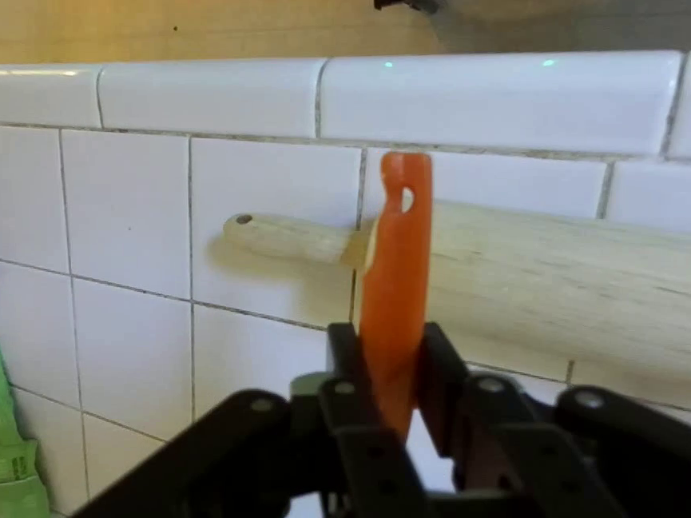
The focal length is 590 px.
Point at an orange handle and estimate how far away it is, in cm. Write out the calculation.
Pixel: (395, 276)
Endpoints: (362, 293), (425, 298)
Size in pixels = √((425 − 362)² + (298 − 293)²) = 63 px
Actual size ≈ 1.7 cm
Distance from the camera = focal length × actual size ÷ size in pixels = 590 × 1.7 ÷ 63 = 15.9 cm
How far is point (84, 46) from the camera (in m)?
1.749
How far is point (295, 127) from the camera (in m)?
0.315
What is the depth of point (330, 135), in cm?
30.7
